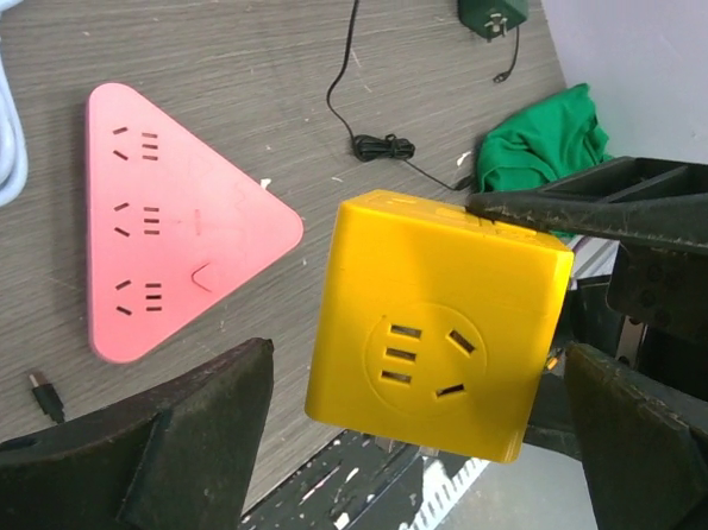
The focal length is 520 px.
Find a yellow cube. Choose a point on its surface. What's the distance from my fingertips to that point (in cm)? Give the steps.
Where the fingertips would meet: pixel (417, 350), depth ≈ 14.9 cm
Yellow cube: pixel (445, 284), depth ≈ 12.2 cm
Forward = object depth − fingertip depth = 12.2 − 14.9 = -2.7 cm
Right of the fingertips ≈ 0.7 cm
Down from the fingertips ≈ -1.9 cm
Total distance = √(forward² + right² + down²) = √((-2.7)² + 0.7² + (-1.9)²) = 3.4 cm
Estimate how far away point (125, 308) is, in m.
0.266
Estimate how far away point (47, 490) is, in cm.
6.1
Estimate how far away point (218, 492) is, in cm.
11.0
